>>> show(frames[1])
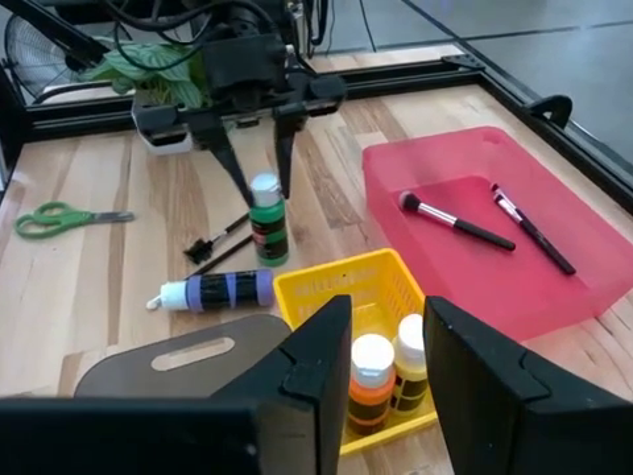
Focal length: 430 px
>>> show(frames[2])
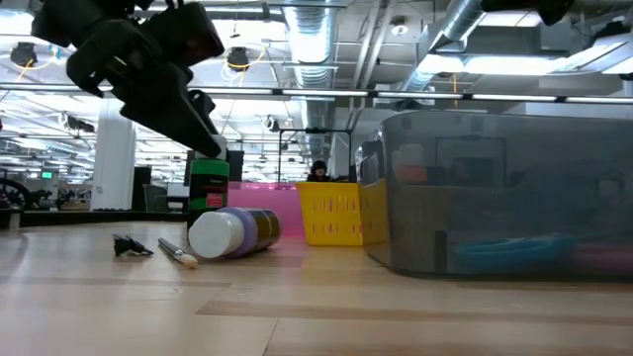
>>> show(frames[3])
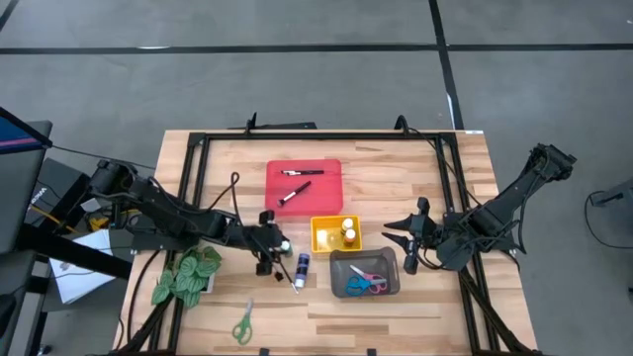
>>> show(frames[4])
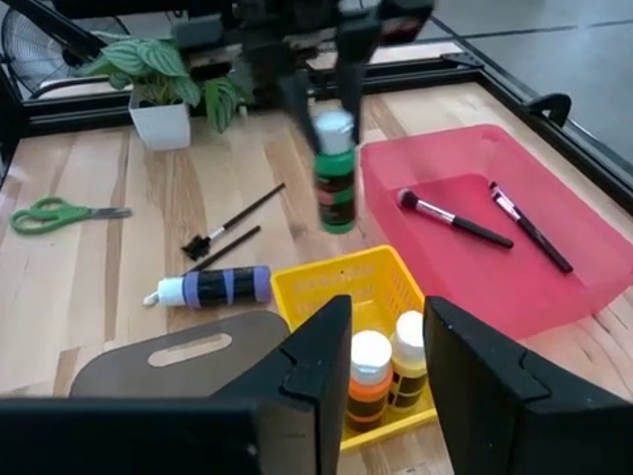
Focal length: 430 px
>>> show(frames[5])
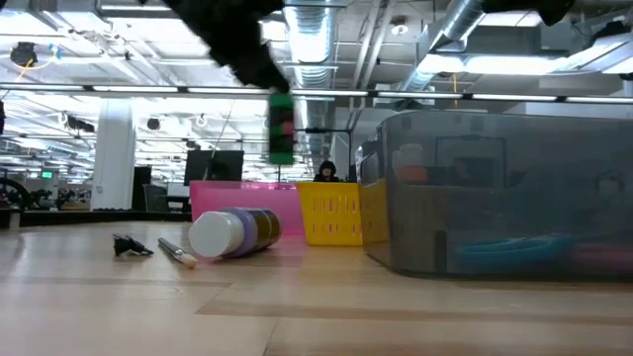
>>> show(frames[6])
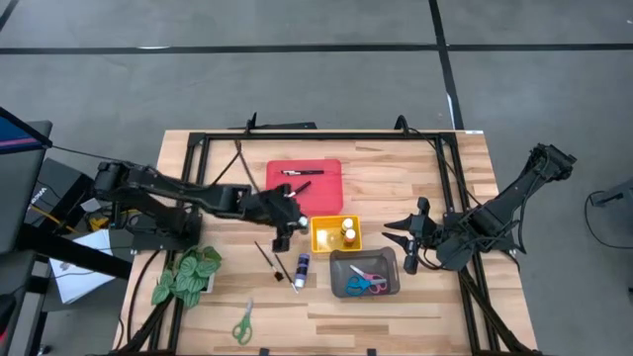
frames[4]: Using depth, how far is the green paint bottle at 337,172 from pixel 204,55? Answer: They're about 4.6 inches apart.
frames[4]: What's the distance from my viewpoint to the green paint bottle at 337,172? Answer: The green paint bottle at 337,172 sits about 12.4 inches away.
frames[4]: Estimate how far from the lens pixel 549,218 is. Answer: I'd say 17.9 inches.
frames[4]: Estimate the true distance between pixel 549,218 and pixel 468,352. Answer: Roughly 17.7 inches in a straight line.
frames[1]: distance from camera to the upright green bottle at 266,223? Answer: It's about 15.9 inches away.
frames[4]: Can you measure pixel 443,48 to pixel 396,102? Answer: Roughly 9.5 inches.
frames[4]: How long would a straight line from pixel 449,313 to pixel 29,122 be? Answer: Roughly 28.1 inches in a straight line.
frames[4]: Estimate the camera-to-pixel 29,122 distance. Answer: Roughly 24.8 inches from the viewpoint.
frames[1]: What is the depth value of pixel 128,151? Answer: 24.3 inches, roughly.
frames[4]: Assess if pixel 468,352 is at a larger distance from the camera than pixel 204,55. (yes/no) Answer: No
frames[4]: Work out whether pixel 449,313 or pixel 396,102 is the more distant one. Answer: I'd go with pixel 396,102.
